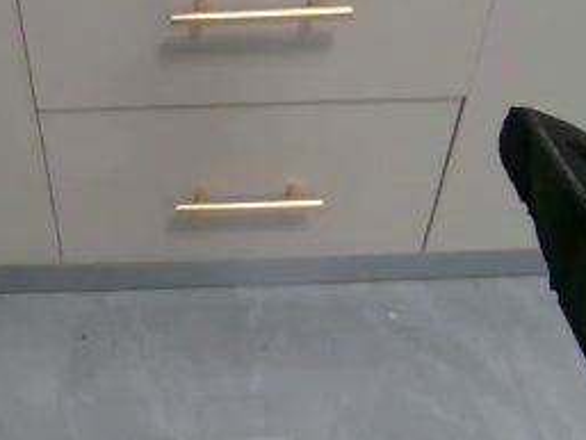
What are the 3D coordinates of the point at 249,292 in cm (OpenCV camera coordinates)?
(-5.3, 8.4, 88.9)

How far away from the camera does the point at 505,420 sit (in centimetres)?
80.9

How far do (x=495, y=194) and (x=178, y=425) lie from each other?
1.415 feet

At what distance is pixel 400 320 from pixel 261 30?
0.381 meters

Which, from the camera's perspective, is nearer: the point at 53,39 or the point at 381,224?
the point at 53,39

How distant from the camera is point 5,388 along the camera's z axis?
77.3 cm

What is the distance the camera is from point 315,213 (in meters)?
0.870

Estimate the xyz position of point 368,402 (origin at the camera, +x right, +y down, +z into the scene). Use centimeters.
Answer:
(7.2, 18.3, 80.6)

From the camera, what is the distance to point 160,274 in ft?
2.931

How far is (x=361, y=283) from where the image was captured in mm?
916

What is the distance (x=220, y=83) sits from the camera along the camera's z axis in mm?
704

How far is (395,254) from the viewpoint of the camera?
94.6 centimetres

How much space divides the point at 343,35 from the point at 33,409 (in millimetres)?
487

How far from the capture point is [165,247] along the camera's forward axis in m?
0.877

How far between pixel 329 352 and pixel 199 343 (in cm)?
14.1

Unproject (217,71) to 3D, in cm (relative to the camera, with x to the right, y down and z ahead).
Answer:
(-7.1, -14.0, 69.3)

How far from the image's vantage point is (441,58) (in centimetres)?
72.6

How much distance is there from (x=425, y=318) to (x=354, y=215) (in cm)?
13.8

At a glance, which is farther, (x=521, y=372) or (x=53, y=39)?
(x=521, y=372)

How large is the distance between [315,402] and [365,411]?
5.0 centimetres
